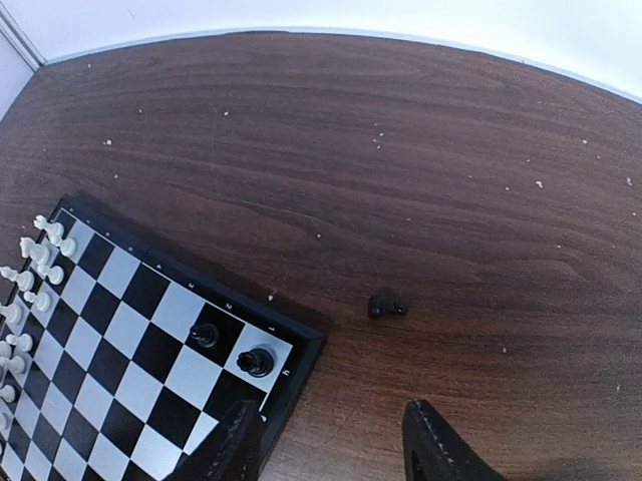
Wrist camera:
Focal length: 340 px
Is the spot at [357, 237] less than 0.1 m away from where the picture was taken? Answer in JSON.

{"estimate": false}

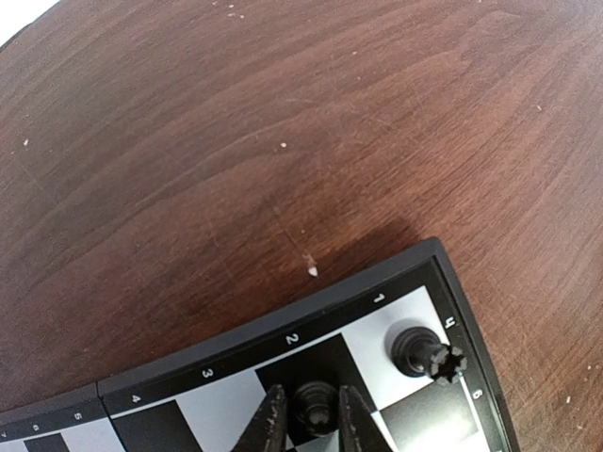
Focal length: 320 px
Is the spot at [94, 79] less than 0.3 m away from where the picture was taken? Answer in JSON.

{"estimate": true}

